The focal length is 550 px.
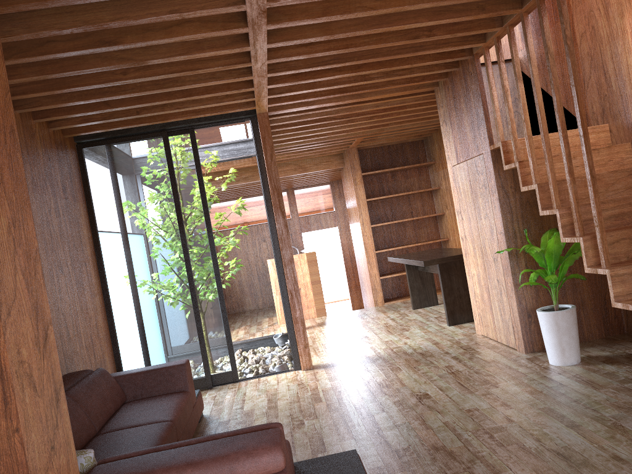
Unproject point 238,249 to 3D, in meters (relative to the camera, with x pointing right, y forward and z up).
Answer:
(-1.60, 10.15, -0.18)

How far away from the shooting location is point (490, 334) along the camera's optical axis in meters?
4.75

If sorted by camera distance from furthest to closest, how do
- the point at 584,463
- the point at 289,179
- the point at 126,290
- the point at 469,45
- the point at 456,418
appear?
the point at 289,179, the point at 126,290, the point at 469,45, the point at 456,418, the point at 584,463

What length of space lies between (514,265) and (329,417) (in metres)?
1.81

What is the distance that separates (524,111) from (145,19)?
2395 millimetres

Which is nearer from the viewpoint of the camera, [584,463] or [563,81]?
[584,463]

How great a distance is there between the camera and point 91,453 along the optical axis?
177 cm

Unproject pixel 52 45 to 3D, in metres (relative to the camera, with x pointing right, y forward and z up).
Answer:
(-1.38, 2.78, 0.98)

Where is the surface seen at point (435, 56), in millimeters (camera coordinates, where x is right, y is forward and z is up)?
(833, 4129, 1386)

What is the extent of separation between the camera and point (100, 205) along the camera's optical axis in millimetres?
4691

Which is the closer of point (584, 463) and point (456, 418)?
point (584, 463)

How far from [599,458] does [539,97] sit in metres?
2.11

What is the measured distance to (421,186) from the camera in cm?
833

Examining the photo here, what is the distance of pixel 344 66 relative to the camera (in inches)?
160

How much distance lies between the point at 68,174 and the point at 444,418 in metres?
3.36

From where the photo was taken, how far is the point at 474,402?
3.29 metres

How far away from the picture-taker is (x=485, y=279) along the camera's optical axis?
466 centimetres

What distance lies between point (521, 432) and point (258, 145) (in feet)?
10.5

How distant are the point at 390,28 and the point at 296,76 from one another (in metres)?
0.98

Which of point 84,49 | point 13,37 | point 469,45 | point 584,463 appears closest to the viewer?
point 584,463

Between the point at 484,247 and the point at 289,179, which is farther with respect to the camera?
the point at 289,179

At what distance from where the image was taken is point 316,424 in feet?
11.2

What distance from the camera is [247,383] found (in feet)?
15.5
